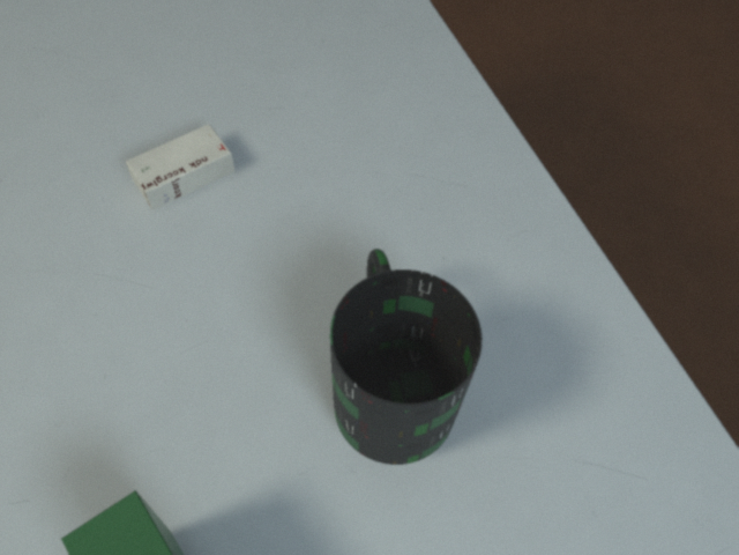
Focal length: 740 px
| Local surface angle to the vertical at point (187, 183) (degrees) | 0 |
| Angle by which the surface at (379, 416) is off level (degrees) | 89 |
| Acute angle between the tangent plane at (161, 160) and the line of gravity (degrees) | 90 |
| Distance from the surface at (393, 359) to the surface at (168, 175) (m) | 0.240 |
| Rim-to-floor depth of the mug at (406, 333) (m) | 0.106 |
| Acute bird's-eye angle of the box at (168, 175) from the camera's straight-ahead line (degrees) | 53 |
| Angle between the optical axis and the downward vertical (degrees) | 32 |
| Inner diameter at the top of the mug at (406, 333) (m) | 0.088 |
